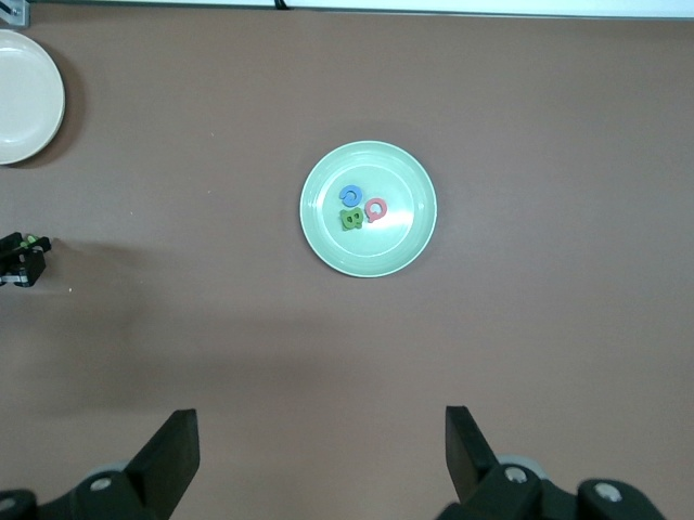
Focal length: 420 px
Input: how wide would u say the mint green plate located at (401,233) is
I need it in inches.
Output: Around 7.9 inches, I'd say.
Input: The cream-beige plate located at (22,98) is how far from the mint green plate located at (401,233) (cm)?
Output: roughly 60.8 centimetres
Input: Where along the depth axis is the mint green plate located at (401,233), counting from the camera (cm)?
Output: Roughly 62.3 centimetres from the viewpoint.
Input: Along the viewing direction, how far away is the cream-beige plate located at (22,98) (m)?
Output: 0.629 metres or so.
